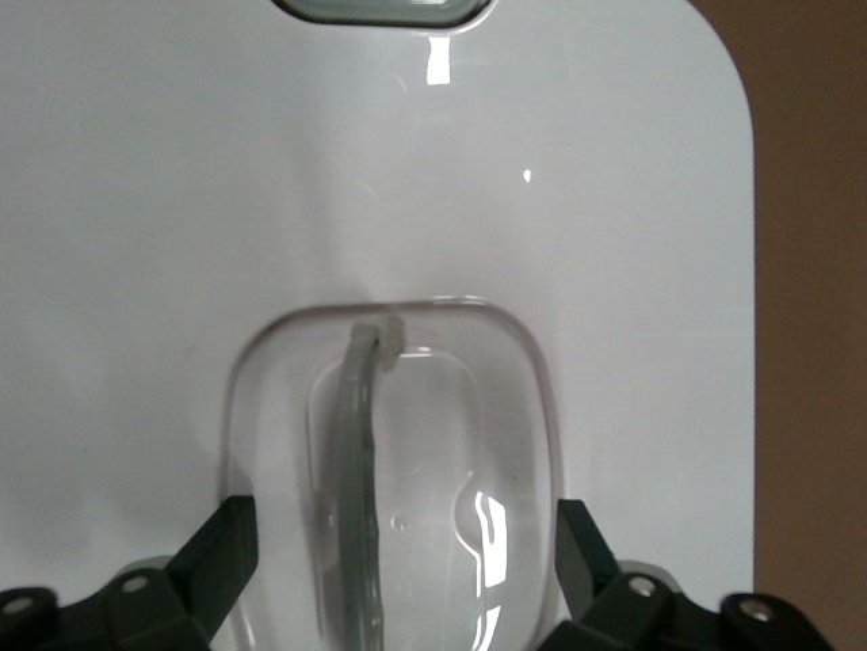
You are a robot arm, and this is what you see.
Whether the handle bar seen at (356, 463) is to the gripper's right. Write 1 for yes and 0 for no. 0
